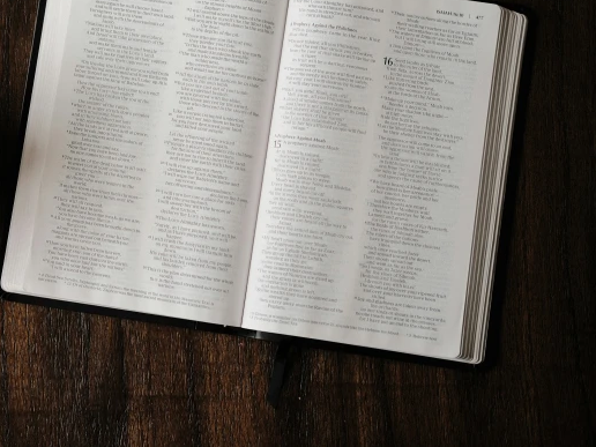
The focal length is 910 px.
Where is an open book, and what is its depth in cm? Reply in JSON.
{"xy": [266, 151], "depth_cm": 51.9}
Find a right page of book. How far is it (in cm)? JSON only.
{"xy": [371, 168], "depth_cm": 51.5}
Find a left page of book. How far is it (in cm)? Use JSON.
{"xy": [146, 135], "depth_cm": 51.9}
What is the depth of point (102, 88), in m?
0.522
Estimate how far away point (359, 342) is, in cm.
51.2
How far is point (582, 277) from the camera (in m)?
0.520
